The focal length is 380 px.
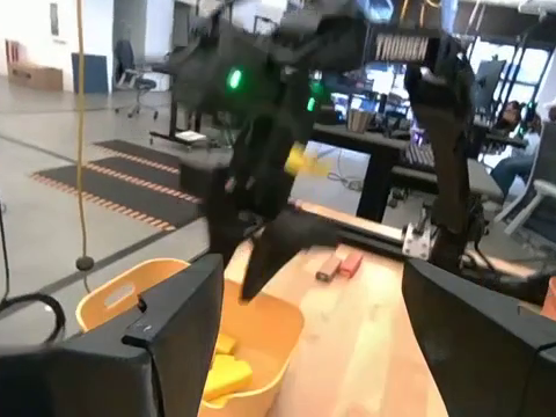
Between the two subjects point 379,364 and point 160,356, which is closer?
point 160,356

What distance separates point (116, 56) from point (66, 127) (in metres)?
1.82

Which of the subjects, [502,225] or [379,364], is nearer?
[379,364]

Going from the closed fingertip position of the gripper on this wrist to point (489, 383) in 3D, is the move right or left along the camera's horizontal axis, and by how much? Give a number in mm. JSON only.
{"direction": "right", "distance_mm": 28}

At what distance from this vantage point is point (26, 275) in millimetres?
1848

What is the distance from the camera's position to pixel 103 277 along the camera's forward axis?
1924 millimetres

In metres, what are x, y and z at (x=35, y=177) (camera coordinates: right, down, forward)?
(-1.922, -0.243, 2.982)

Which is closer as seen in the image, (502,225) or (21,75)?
(502,225)

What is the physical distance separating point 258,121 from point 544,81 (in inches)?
206.65

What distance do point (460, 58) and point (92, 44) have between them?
20.975 ft

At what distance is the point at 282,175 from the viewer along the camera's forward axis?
1.111ft

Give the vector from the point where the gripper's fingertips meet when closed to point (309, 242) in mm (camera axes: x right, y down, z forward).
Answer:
(14, 7, 193)

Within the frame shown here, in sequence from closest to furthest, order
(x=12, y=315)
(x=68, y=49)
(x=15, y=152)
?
(x=12, y=315) < (x=15, y=152) < (x=68, y=49)

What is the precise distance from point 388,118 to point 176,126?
3759mm

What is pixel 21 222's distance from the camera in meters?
2.31

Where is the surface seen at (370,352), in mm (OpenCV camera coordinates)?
(118, 184, 475)

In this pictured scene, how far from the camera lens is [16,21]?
544.4cm

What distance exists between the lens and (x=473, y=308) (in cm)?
7.4

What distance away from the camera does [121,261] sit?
6.859 ft

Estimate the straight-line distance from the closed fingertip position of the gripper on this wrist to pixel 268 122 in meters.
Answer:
0.24

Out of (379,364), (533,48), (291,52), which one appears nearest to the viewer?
(291,52)

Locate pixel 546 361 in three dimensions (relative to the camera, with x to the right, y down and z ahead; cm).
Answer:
(4.1, 2.4, 5.6)

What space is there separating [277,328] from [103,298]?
0.611 ft

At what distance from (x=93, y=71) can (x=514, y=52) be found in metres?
5.75

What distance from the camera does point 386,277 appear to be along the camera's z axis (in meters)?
0.67

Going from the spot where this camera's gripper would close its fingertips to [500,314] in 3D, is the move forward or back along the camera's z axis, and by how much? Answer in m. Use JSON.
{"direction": "back", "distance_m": 0.039}

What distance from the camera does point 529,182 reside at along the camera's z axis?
2.22 meters
